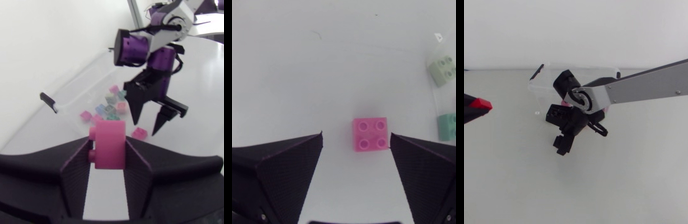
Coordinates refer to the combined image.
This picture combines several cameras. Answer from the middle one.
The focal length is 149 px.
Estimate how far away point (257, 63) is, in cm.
15.5
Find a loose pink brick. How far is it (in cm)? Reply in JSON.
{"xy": [371, 134], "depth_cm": 13.3}
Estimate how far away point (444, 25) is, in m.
0.217
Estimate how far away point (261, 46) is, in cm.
16.1
